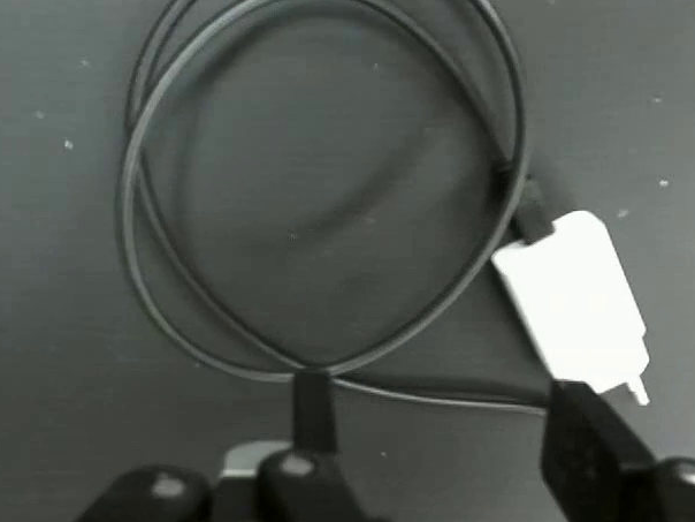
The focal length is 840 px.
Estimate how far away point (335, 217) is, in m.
0.31
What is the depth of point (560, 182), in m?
0.31
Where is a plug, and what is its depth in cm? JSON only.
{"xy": [575, 302], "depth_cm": 31.8}
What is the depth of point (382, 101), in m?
0.29
